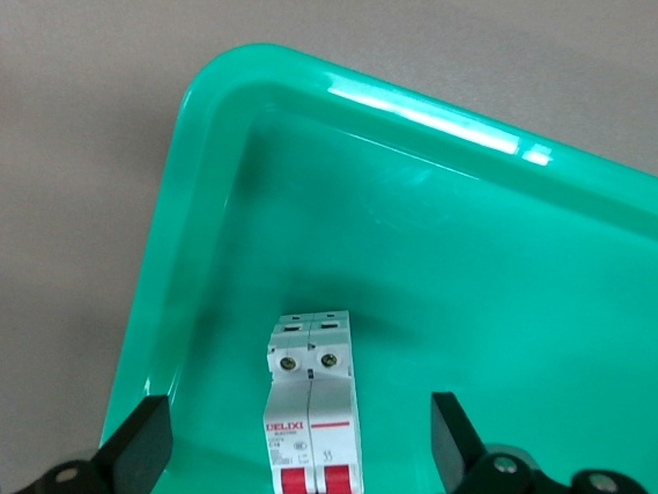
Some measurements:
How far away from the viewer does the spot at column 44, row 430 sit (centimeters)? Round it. 26 cm from the camera.
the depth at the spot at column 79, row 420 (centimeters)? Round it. Estimated at 25 cm.
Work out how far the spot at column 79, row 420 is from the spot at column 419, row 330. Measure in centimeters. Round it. Close to 20 cm.
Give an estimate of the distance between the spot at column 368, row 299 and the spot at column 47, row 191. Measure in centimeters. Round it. ~17 cm
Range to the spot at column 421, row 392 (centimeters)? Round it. The spot at column 421, row 392 sits about 24 cm away.
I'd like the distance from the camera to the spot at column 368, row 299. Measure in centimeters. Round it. Roughly 23 cm.
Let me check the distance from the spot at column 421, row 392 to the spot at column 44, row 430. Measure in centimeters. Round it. My estimate is 22 cm.
